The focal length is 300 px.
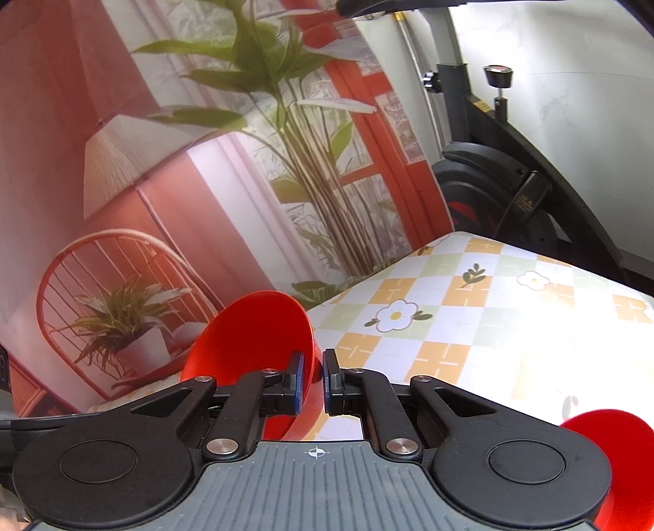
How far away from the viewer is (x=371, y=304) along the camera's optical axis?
418mm

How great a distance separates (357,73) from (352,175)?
0.201 m

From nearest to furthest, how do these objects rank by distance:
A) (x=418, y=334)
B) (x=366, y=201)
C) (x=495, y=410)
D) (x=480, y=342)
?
(x=495, y=410)
(x=480, y=342)
(x=418, y=334)
(x=366, y=201)

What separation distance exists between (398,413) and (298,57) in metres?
0.558

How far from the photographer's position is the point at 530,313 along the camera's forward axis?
0.263m

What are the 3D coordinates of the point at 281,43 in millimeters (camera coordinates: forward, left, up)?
(405, 57, 419)

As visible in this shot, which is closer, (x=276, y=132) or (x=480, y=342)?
(x=480, y=342)

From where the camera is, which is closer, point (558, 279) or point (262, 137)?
point (558, 279)

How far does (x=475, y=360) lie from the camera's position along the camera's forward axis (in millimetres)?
262

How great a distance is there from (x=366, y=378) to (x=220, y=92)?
514 millimetres

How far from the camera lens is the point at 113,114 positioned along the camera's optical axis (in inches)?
14.66

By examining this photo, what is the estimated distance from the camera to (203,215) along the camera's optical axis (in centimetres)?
50.5

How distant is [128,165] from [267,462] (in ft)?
1.754

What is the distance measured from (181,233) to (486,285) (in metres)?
0.489

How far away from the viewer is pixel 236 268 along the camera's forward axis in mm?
568

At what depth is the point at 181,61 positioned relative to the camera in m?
0.376

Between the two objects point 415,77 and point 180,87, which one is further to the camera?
point 415,77

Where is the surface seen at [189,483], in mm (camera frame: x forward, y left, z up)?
(44, 23, -37)

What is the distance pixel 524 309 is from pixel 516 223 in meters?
0.305

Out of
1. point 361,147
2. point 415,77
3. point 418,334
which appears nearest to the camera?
point 418,334

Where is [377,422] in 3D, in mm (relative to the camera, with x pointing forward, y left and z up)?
(66, -15, -32)

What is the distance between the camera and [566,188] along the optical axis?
1.214ft

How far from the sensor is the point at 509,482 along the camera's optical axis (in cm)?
3.9
